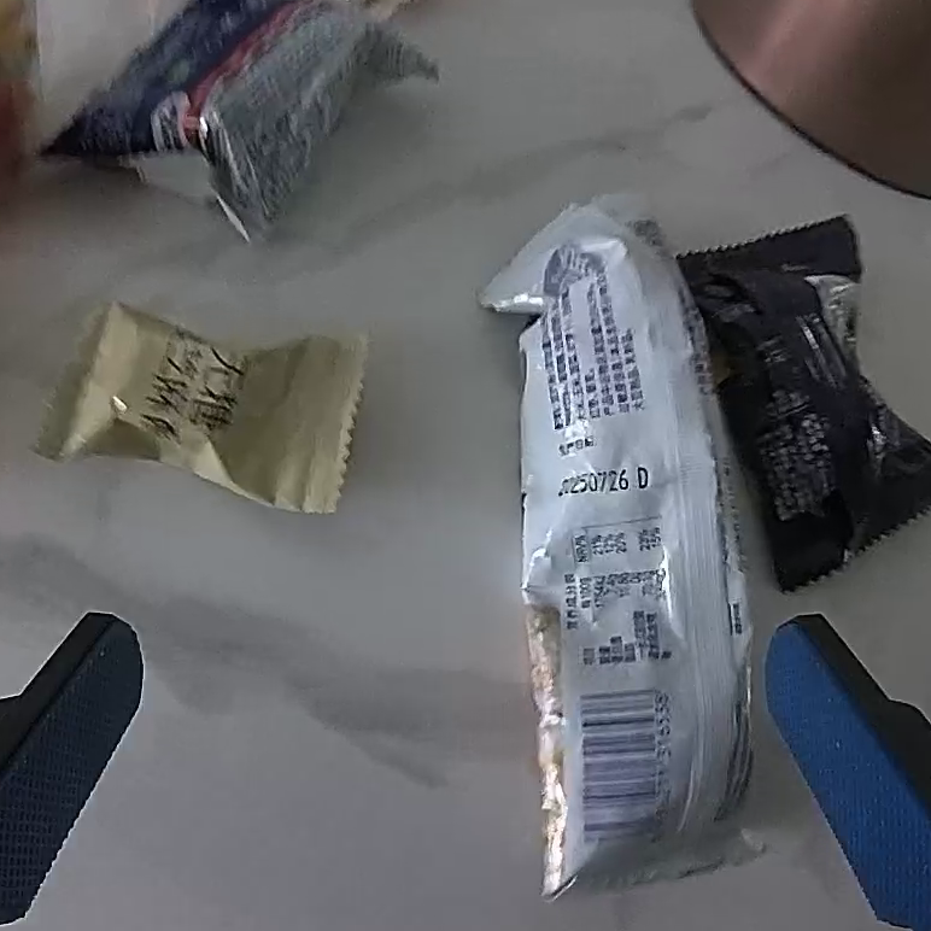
**Suppose someone at the camera is told the long white snack packet at pixel x=633, y=564 is rightward of the dark packet at pixel x=841, y=472. Were they told the truth? Answer in JSON.**
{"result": "no"}

**If the photo is rotated 180 degrees, on which side of the dark packet at pixel x=841, y=472 does the gold packet at pixel x=258, y=423 appear, right or left? Answer in JSON.**
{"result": "right"}

**If the long white snack packet at pixel x=633, y=564 were exchanged with the gold packet at pixel x=258, y=423, would the long white snack packet at pixel x=633, y=564 have to travel rightward in the camera's view? Answer in JSON.**
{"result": "no"}

